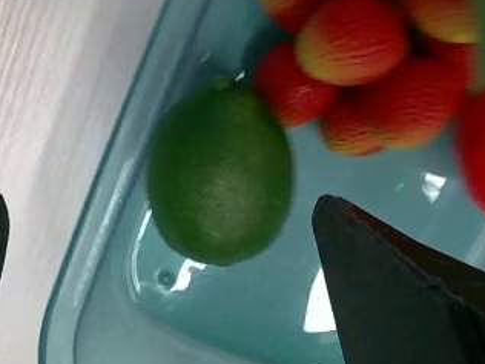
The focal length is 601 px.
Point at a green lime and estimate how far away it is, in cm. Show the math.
Position in the image: (220, 171)
Edges: (220, 77), (220, 266)
Size in pixels = 266 - 77 = 189 px
Real size ≈ 8.2 cm
Depth = focal length × real size / size in pixels = 601 × 8.2 / 189 = 26.1 cm
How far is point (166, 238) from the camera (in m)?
0.267
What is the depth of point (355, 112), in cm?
27.2
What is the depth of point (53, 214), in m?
0.312
